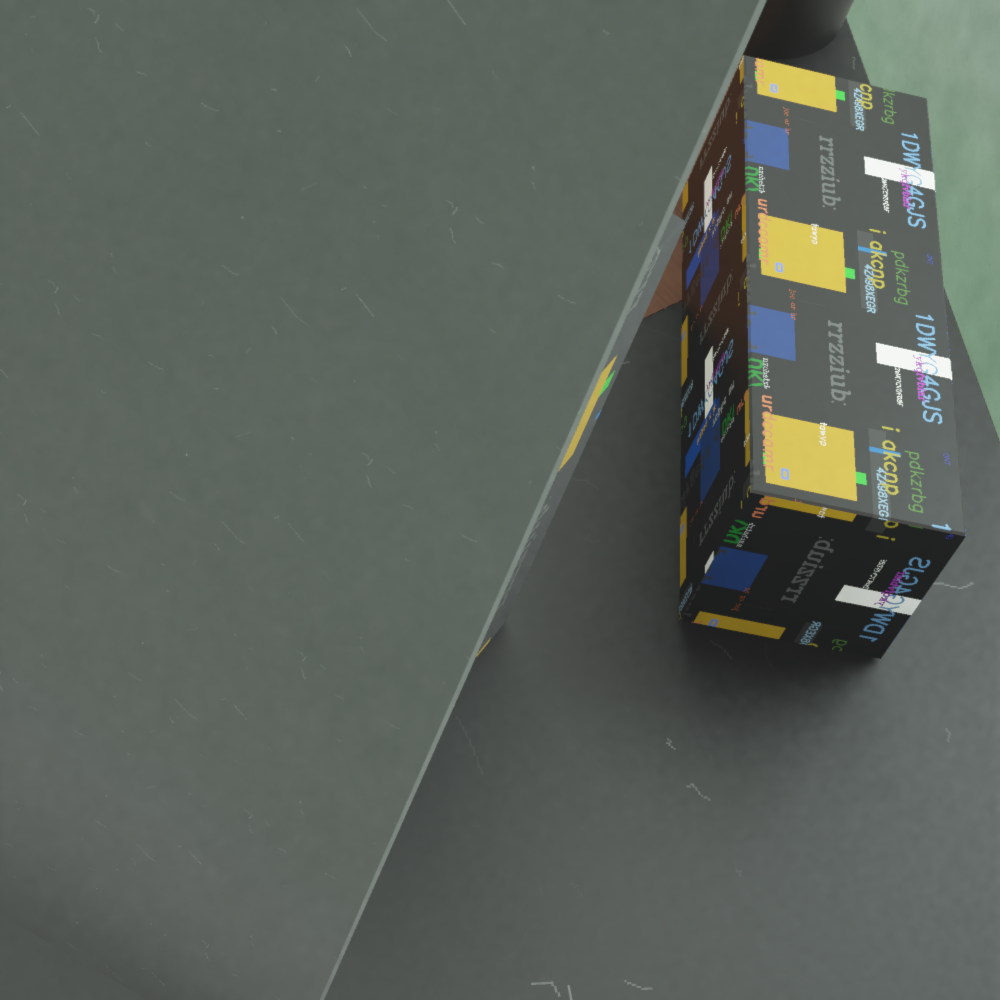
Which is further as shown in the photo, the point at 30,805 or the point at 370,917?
the point at 370,917

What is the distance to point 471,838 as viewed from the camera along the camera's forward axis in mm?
706

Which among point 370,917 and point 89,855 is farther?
point 370,917

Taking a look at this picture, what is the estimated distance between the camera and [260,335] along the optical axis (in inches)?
15.13

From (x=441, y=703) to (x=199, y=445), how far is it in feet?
0.221

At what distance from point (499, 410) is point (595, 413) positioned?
295 mm

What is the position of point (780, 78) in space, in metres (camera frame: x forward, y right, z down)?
(0.841, 0.102, -0.154)

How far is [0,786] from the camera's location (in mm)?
530

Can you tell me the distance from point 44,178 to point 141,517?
0.255ft

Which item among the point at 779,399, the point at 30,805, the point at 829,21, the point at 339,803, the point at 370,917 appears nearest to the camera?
the point at 339,803

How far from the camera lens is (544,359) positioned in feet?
1.178

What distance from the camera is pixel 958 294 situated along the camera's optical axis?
1.597 metres

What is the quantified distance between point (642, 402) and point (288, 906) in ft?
1.177

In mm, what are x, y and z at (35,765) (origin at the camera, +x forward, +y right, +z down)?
(516, -104, 59)

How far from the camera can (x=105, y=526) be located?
441mm

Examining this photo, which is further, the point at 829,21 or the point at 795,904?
the point at 829,21

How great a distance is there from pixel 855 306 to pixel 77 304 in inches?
16.81

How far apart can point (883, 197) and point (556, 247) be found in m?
0.496

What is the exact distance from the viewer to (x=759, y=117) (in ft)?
2.708

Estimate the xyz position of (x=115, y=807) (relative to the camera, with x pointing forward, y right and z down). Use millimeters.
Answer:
(513, -85, 68)

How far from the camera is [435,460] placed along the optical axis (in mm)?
386

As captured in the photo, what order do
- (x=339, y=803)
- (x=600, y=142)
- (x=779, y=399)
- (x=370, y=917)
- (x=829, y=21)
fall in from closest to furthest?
(x=600, y=142) < (x=339, y=803) < (x=370, y=917) < (x=779, y=399) < (x=829, y=21)

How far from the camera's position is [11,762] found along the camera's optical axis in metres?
0.520
